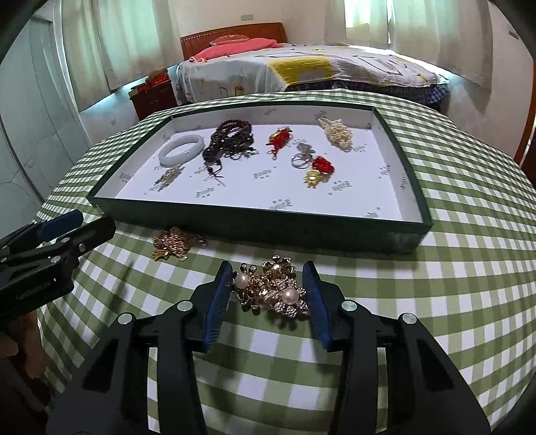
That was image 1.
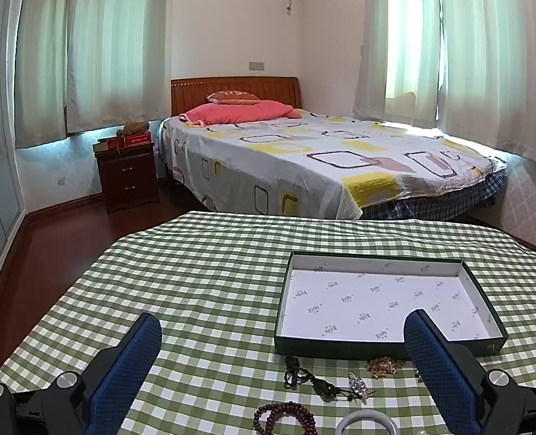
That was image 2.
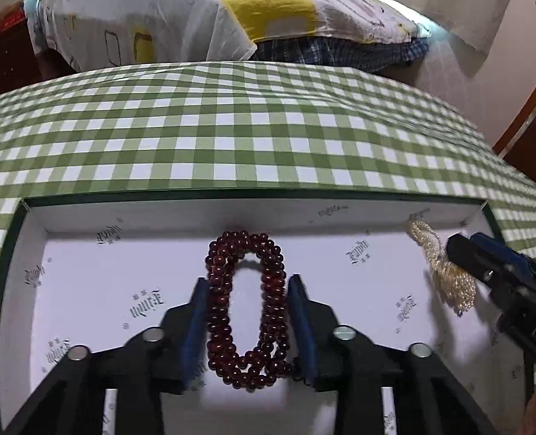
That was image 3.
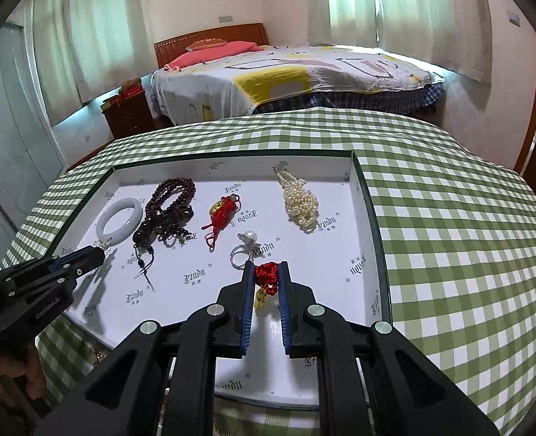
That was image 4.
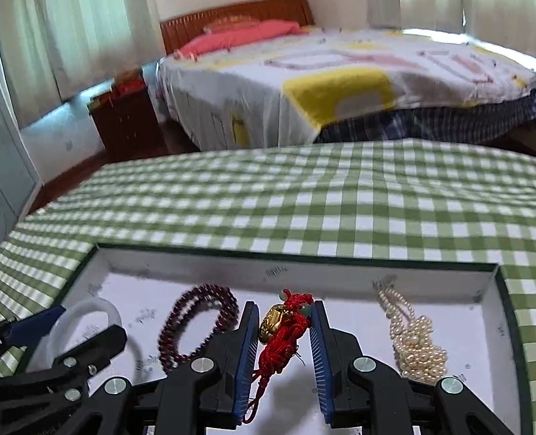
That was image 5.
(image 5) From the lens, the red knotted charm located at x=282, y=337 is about 10.4 centimetres away.
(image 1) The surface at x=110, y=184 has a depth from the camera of 20.8 centimetres.
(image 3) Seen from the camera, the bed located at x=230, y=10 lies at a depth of 27.4 centimetres.
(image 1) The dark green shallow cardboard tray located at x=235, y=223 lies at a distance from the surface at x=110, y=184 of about 20.1 centimetres.
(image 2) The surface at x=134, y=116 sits 221.7 centimetres from the camera.
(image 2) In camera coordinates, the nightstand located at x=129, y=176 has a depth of 209.4 centimetres.
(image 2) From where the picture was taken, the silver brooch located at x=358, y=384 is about 30.1 centimetres away.
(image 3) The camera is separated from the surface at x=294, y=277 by 12.4 centimetres.
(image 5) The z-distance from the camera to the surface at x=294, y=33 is 182.1 centimetres.
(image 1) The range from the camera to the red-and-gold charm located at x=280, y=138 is 23.1 centimetres.
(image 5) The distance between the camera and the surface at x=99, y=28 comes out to 158.0 centimetres.
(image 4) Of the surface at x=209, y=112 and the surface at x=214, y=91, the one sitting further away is the surface at x=209, y=112.
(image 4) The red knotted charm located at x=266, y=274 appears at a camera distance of 12.1 centimetres.
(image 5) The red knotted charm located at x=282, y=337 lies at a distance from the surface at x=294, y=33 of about 223.8 centimetres.
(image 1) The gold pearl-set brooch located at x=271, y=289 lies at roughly 11.2 centimetres from the camera.
